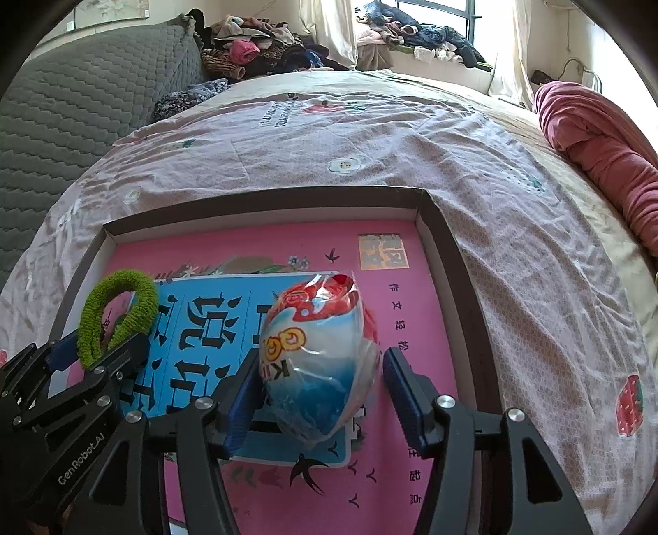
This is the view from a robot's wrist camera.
Estimate depth: the spot at pixel column 447, row 281. In centimeters, please. Its depth is about 14.2 centimeters.
Estimate depth: the spot at pixel column 307, row 307. In centimeters, please. Its depth is about 9.1 centimeters.
Estimate depth: the spot at pixel column 150, row 230. In centimeters, please. Its depth is about 18.8 centimeters.
Estimate depth: the spot at pixel column 376, row 96. In centimeters, please. Its depth is about 44.9 centimeters.
Estimate depth: the spot at pixel column 320, row 352. In centimeters, please. Its depth is about 8.3 centimeters.
Estimate depth: the spot at pixel column 121, row 271. In centimeters, please. Its depth is about 14.3 centimeters.
Guess how far the spot at pixel column 336, row 125 is from the lens. In centimeters, please. 30.3 centimeters from the camera.
